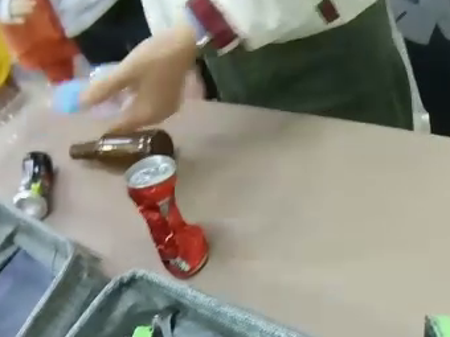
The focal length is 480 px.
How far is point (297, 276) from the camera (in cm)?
46.3
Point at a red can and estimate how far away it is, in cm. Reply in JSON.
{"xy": [152, 177], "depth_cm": 44.4}
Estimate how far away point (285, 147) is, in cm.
60.6
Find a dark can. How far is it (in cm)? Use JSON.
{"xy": [40, 184], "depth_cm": 67.7}
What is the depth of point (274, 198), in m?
0.55
